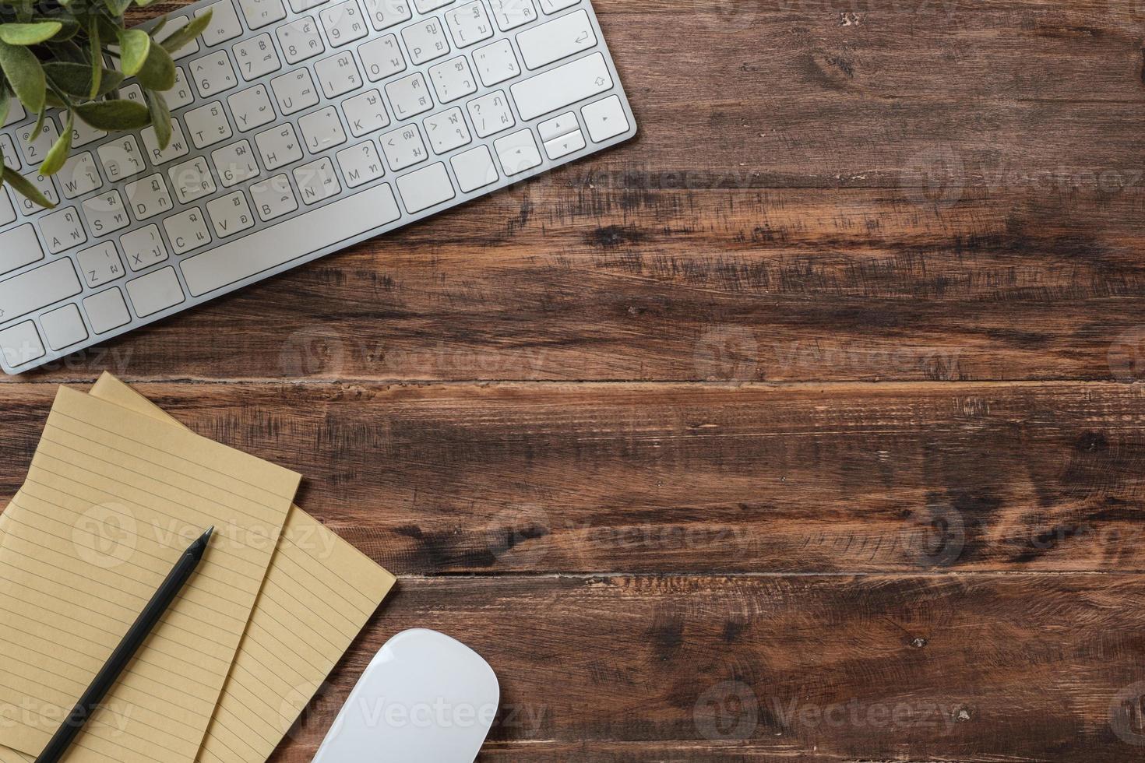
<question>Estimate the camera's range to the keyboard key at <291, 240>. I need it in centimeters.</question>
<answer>46.7</answer>
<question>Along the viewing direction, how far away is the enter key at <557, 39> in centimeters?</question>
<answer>47.1</answer>
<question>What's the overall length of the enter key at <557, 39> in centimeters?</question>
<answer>3.1</answer>
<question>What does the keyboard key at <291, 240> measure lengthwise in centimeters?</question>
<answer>9.2</answer>
